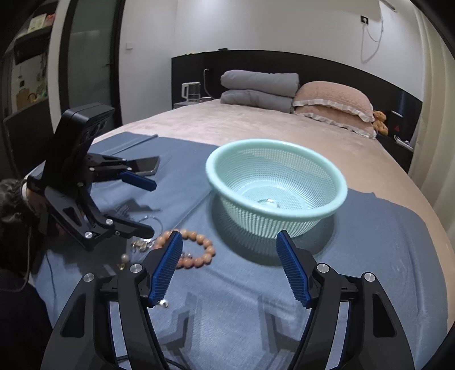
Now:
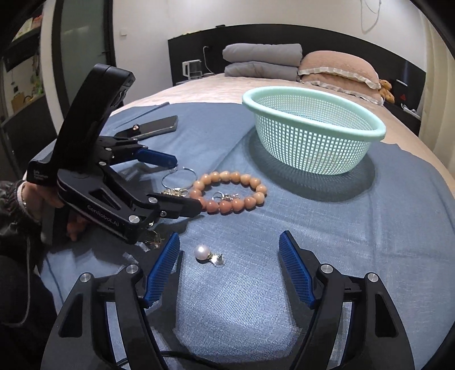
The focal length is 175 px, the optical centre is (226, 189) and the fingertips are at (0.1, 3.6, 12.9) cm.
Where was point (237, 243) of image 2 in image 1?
[180, 294]
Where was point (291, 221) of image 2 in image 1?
[229, 281]
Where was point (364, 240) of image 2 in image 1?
[293, 304]
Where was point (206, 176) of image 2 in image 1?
[168, 232]
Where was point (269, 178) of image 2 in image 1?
[221, 239]
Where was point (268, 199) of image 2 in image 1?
[215, 259]
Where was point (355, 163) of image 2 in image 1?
[306, 230]
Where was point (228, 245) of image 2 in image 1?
[174, 295]
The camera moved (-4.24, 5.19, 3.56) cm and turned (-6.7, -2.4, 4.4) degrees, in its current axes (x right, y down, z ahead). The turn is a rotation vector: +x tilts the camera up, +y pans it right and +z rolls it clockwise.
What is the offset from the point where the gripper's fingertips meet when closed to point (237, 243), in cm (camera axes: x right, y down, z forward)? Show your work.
In image 1: (180, 294)
Lens distortion: too large to triangulate
Depth ≈ 13.7 cm
Right of the camera = (x - centre x) × depth / focal length = (237 - 226) × 13.7 / 175 = 0.9 cm
Down from the camera = (y - centre y) × depth / focal length = (243 - 189) × 13.7 / 175 = 4.2 cm
Offset = (right, down, depth) - fingertips = (0.9, 4.2, 13.7) - (0.1, 3.6, 12.9) = (0.8, 0.6, 0.8) cm
Would closing now pinch that exact spot? maybe
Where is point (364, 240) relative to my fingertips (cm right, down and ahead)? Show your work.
In image 1: (293, 304)
Lens distortion: too large to triangulate
Depth ≈ 12.2 cm
Right of the camera ≈ 13.0 cm
Down from the camera ≈ 4.8 cm
Offset = (right, down, depth) - fingertips = (13.0, 4.8, 12.2) - (0.1, 3.6, 12.9) = (12.9, 1.2, -0.7) cm
Would closing now pinch that exact spot? no
